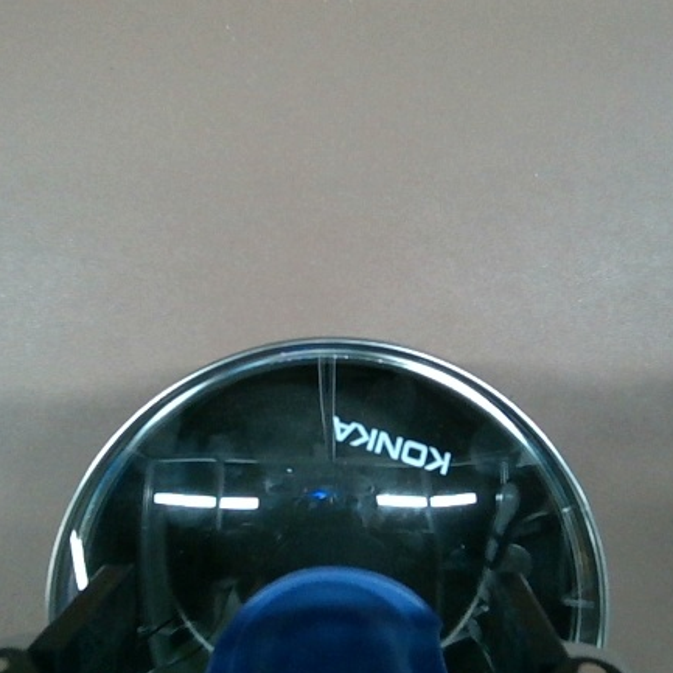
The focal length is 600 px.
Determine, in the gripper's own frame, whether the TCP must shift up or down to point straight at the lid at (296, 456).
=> It's up in the gripper's frame.
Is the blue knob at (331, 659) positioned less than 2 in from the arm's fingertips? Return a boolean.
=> true
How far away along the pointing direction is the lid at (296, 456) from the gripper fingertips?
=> 0.025 m or so.
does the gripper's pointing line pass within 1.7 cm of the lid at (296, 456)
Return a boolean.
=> false
